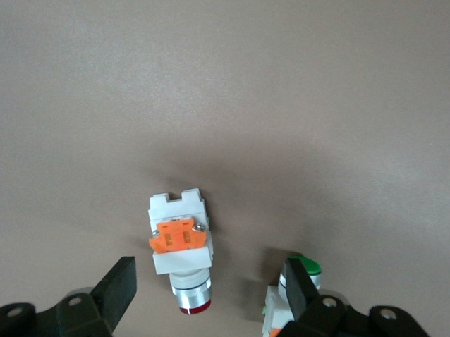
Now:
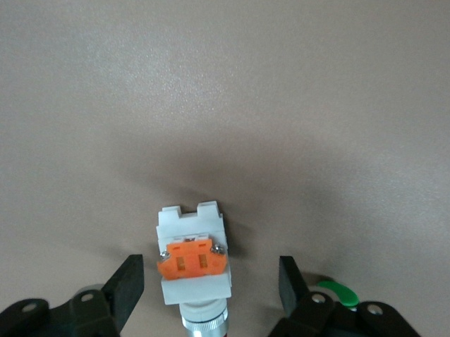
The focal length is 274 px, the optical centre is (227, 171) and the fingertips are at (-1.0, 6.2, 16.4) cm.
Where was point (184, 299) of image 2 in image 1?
[172, 270]
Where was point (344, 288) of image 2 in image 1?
[310, 261]
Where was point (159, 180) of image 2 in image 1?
[151, 172]
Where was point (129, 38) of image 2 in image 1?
[122, 54]
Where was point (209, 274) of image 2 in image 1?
[192, 248]
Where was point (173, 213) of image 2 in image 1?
[162, 199]
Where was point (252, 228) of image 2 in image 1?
[230, 211]
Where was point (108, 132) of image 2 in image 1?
[107, 133]
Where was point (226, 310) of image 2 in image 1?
[209, 279]
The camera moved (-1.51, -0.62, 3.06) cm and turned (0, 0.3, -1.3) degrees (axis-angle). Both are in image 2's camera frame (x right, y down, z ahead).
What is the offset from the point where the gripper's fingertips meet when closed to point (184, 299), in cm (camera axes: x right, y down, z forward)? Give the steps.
Same point in image 1: (172, 270)
Lens distortion: small
Corrected for the turn = (172, 270) rotated by (0, -0.3, 1.3) degrees = (168, 269)
Shift in y = 269 − 299 = -30 px
Pixels from centre = 269 − 171 = 98 px
Depth = (focal length × move down − pixels from centre × move ahead) / shift = (274 × (-0.62) − 98 × 3.06) / (-30) = (-169.88 − 299.88) / (-30) = -469.76 / (-30) = 15.7 cm
Right of the camera = (x − centre x) × depth / focal length = (184 − 227) × 15.7 / 274 = -2.5 cm
Down from the camera = (y − centre y) × depth / focal length = (299 − 171) × 15.7 / 274 = 7.3 cm
Offset = (right, down, depth) − fingertips = (-2.5, 7.3, 15.7) − (-1.0, 6.2, 16.4) = (-1.5, 1.1, -0.7) cm
Between the fingers? maybe
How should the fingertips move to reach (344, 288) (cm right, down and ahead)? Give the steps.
Same point in image 1: (310, 261)
Lens distortion: small
Corrected for the turn = (310, 261) rotated by (0, -0.3, 1.3) degrees = (306, 263)
Shift in x = 306 − 344 = -38 px
Pixels from centre = 306 − 227 = 79 px
Depth = (focal length × move right − pixels from centre × move ahead) / shift = (274 × (-1.51) − 79 × 3.06) / (-38) = (-413.74 − 241.74) / (-38) = -655.48 / (-38) = 17.2 cm
Right of the camera = (x − centre x) × depth / focal length = (344 − 227) × 17.2 / 274 = 7.3 cm
Down from the camera = (y − centre y) × depth / focal length = (288 − 171) × 17.2 / 274 = 7.3 cm
Offset = (right, down, depth) − fingertips = (7.3, 7.3, 17.2) − (-1.0, 6.2, 16.4) = (8.3, 1.1, 0.8) cm
Between the fingers? no
